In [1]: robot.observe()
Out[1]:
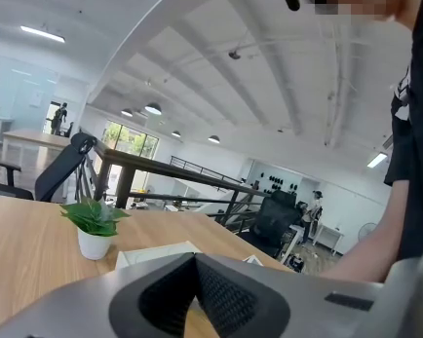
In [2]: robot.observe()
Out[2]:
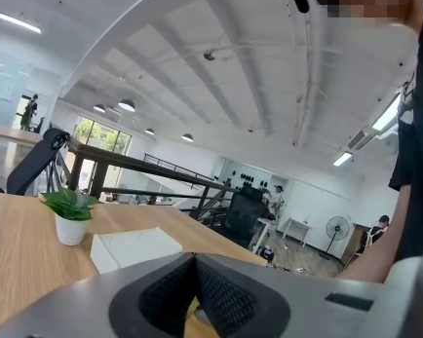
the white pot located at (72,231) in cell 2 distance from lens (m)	0.29
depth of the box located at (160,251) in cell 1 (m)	0.37
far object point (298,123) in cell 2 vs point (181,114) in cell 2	point (181,114) in cell 2
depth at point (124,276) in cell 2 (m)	0.06
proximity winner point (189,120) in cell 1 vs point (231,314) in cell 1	point (231,314) in cell 1
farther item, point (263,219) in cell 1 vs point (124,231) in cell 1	point (263,219) in cell 1
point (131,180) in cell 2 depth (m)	5.64
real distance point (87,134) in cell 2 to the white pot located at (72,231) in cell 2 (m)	6.85
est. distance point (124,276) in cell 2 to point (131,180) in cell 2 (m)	6.51
